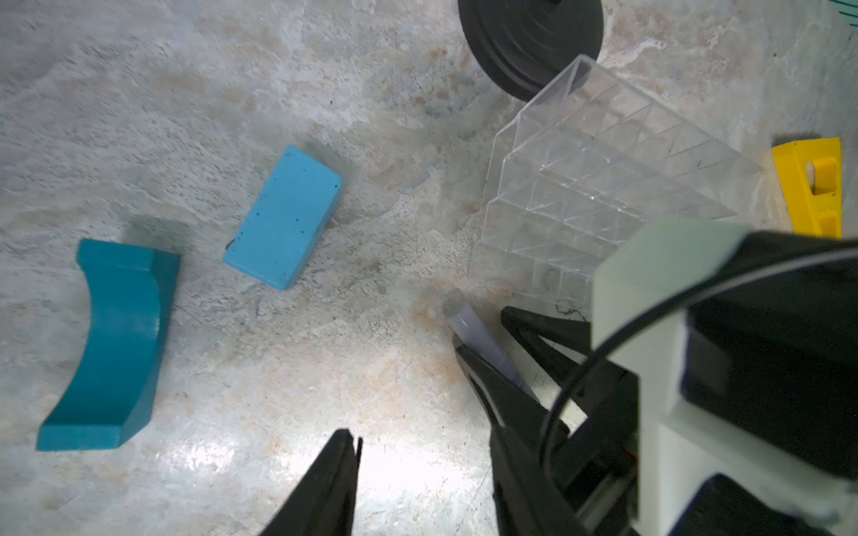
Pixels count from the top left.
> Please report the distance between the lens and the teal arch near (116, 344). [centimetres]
13.1
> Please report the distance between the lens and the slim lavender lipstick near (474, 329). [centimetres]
18.8
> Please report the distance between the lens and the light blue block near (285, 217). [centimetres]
13.5
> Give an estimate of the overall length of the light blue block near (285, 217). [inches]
2.2
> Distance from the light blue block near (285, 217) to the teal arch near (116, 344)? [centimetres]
8.9
